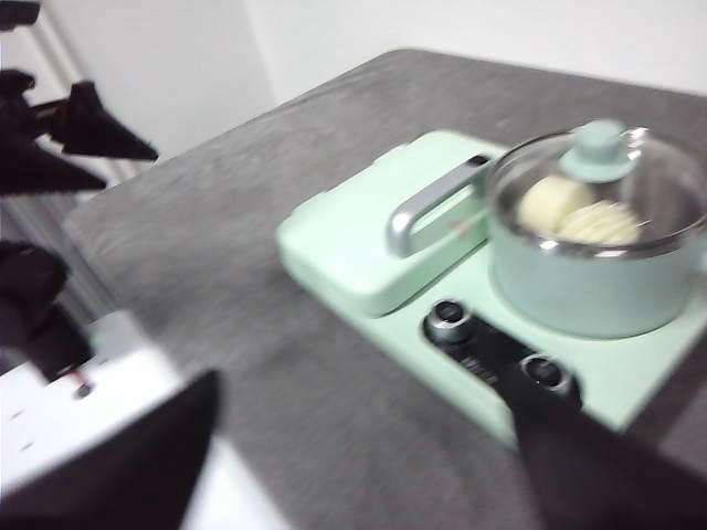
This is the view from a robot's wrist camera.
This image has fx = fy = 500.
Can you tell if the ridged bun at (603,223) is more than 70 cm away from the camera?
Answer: no
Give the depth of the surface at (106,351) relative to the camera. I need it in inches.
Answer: roughly 21.5 in
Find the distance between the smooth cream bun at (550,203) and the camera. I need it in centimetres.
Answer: roughly 39.1 cm
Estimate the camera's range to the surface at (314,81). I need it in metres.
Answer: roughly 1.429 m
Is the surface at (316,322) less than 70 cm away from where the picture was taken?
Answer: yes
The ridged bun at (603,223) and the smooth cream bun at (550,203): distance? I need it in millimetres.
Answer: roughly 43 mm
